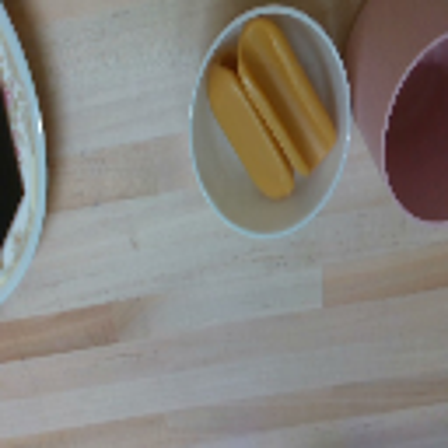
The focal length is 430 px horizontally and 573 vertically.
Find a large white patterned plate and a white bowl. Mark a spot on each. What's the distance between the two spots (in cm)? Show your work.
Large white patterned plate: at (19, 253), depth ~ 33.3 cm
White bowl: at (222, 180), depth ~ 31.1 cm
Gap in the image plane ~ 16.0 cm
Depth gap = 33.3 - 31.1 = 2.2 cm
Distance = sqrt(gap in the image plane**2 + depth gap**2) = sqrt(16.0**2 + 2.2**2) = 16.2 cm
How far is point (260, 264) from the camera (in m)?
0.35
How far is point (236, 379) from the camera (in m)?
0.39
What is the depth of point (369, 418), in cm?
40.5
